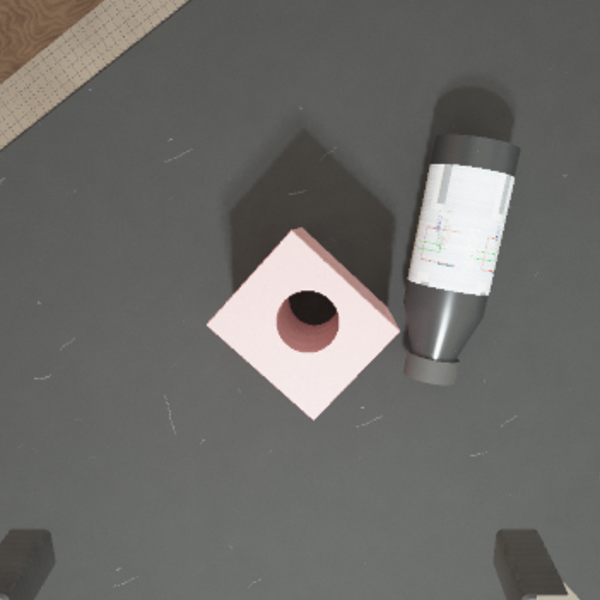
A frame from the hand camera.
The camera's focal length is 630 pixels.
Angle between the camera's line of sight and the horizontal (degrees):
82
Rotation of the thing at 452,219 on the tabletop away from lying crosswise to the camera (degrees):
81
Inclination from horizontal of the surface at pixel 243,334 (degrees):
0
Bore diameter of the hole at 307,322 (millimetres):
30
